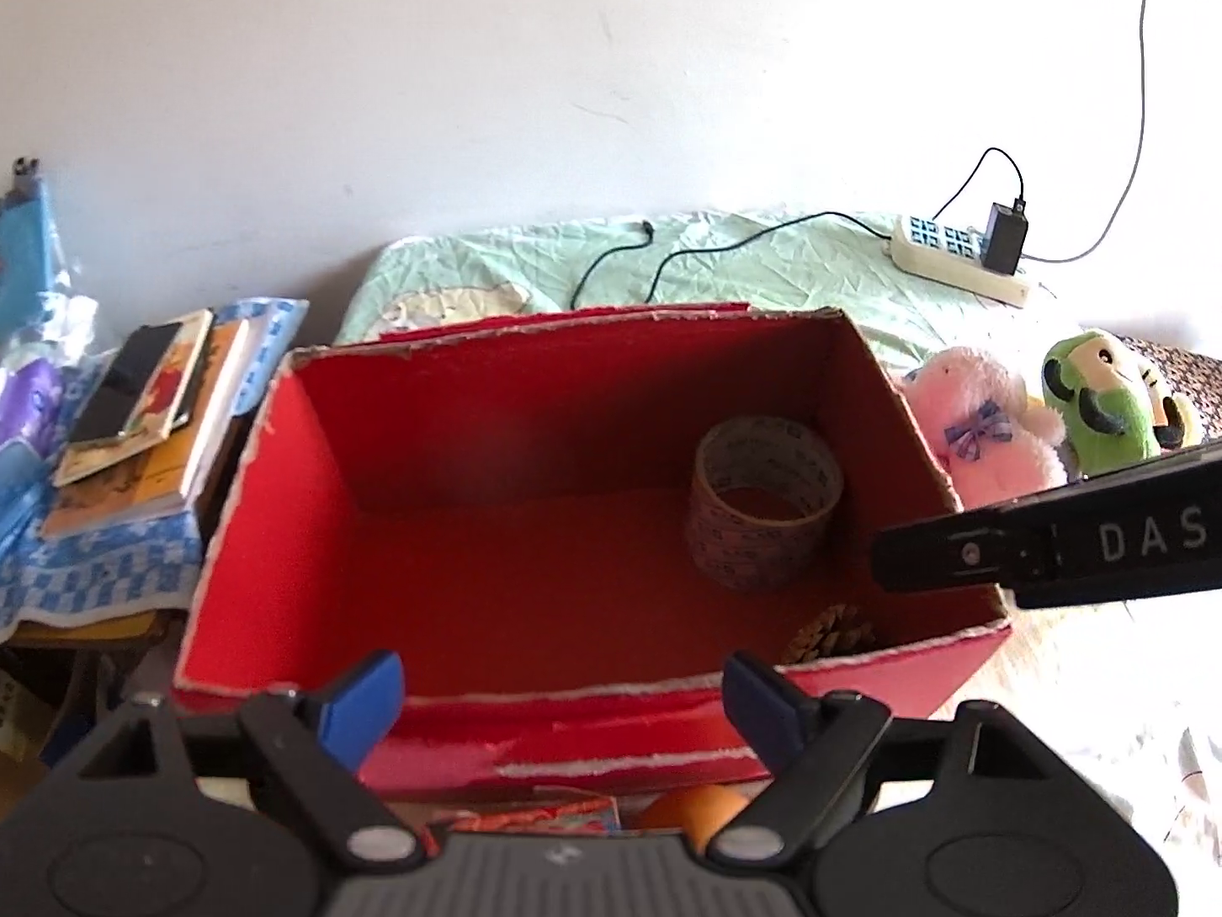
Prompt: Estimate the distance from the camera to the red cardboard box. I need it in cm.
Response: Approximately 39.3 centimetres.

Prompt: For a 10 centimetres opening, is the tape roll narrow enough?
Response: Yes.

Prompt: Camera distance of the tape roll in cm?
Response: Approximately 36.1 centimetres.

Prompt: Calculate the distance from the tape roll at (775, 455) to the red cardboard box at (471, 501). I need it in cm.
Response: Approximately 18.9 centimetres.

